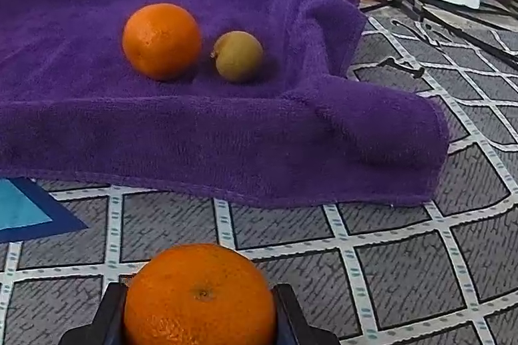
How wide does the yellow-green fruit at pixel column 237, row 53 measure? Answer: about 26 mm
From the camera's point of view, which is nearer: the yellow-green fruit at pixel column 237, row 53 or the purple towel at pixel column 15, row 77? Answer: the yellow-green fruit
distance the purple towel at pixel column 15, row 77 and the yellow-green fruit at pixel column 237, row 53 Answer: about 142 mm
